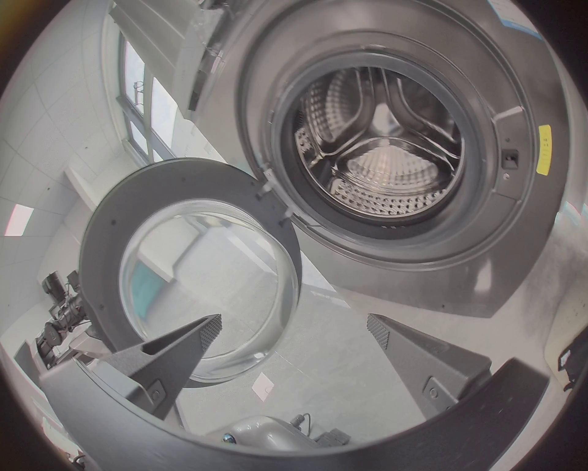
Find the distance between the surface at (382,296) and the camera. -> 46.7 centimetres
is the surface at (249,111) nearer to camera compared to the surface at (324,201)
(yes/no) -> yes
Give me the range from the camera to the surface at (205,124). -> 27.8 centimetres
The surface at (249,191) closer than 10 centimetres to the lens? (yes/no) -> no
